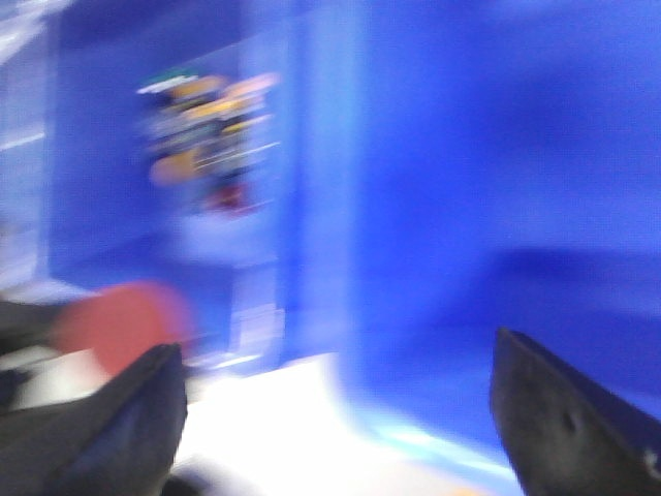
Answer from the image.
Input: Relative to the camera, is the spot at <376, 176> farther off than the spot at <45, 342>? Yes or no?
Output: Yes.
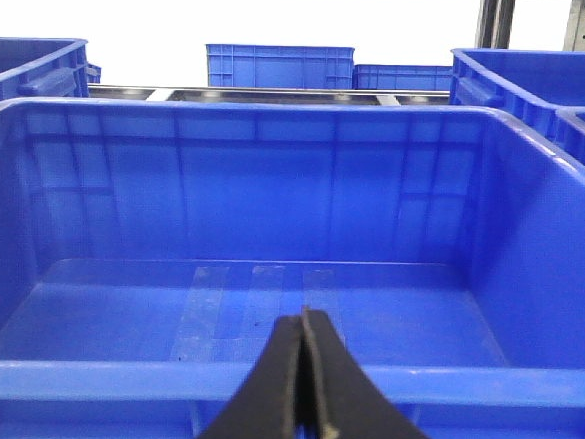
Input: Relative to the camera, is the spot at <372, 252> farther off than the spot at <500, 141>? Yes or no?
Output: Yes.
